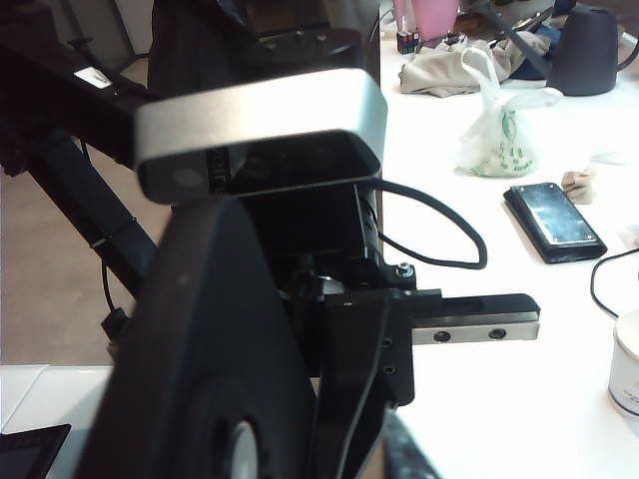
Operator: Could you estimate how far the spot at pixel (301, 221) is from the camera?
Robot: It's 17.5 centimeters away.
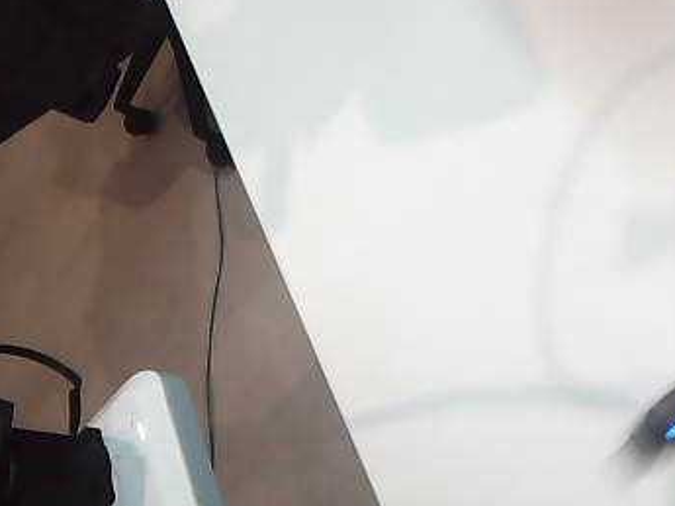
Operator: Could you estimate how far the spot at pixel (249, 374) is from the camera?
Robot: It's 165.9 centimeters away.
